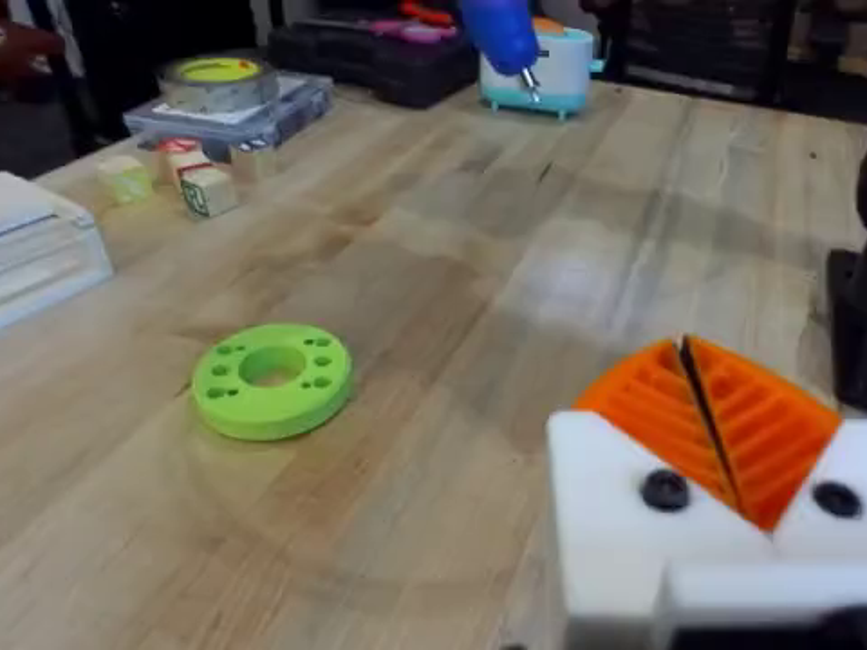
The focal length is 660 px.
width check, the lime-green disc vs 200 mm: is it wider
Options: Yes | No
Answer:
No
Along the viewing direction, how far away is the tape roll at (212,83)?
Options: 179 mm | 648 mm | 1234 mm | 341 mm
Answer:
648 mm
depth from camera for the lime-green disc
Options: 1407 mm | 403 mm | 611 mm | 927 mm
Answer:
403 mm
